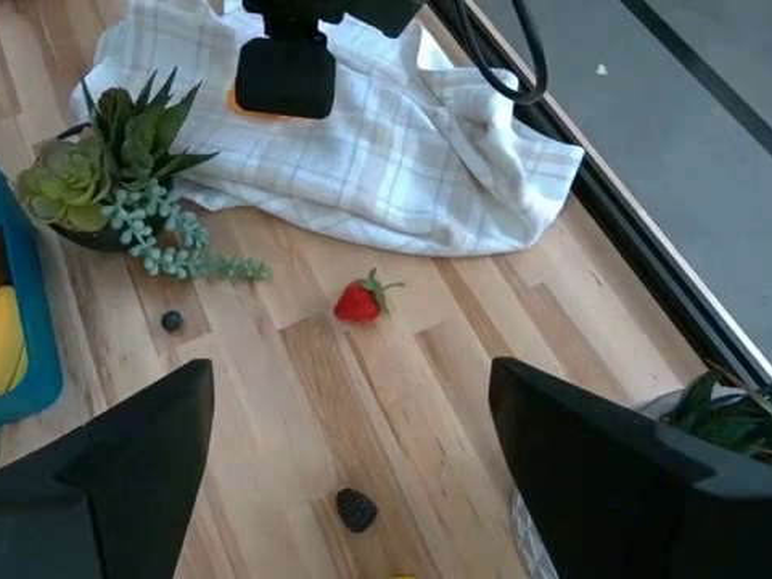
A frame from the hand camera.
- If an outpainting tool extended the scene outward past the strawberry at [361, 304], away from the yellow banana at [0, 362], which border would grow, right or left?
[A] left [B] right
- B
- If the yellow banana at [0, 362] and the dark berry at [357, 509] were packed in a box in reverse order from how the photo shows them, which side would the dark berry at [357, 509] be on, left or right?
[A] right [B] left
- B
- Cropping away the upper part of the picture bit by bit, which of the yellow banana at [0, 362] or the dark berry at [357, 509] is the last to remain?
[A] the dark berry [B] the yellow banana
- A
